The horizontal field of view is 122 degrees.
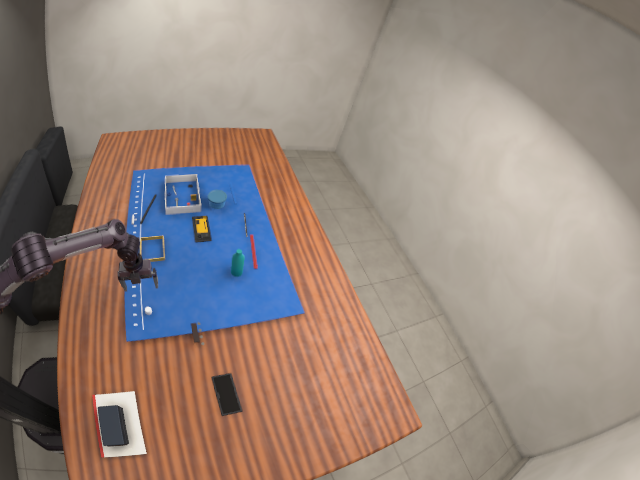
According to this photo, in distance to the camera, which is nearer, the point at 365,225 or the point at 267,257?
the point at 267,257

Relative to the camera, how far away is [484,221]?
200.0 centimetres

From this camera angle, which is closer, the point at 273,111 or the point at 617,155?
the point at 617,155

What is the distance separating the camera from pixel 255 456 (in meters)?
0.787

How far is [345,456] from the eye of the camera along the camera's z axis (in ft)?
2.818

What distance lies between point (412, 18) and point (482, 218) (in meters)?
2.002

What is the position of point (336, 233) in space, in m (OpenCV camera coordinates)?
(0.150, -0.059, 2.736)

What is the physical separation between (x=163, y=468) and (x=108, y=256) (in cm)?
89.5

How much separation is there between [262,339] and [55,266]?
1.612 metres

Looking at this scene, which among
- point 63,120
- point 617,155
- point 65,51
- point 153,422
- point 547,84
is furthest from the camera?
point 63,120

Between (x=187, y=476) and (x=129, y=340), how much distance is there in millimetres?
519

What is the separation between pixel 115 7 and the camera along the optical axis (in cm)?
155.7

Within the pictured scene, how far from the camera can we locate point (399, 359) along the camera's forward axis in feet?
6.621

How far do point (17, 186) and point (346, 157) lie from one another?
3334mm

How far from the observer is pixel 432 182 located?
7.963 ft

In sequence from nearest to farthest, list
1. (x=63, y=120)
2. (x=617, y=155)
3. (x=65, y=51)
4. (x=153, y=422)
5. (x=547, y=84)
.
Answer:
(x=153, y=422)
(x=617, y=155)
(x=547, y=84)
(x=65, y=51)
(x=63, y=120)

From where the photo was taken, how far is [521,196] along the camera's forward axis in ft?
5.569

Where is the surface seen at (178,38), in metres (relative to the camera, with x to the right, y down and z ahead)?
(-1.255, -1.787, 2.047)

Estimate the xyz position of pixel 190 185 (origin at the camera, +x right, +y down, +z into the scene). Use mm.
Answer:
(-710, -299, 1528)

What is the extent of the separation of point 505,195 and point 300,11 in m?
2.402

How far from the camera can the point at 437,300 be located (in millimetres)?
2490

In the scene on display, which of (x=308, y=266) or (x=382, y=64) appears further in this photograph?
(x=382, y=64)

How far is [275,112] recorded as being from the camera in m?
3.061
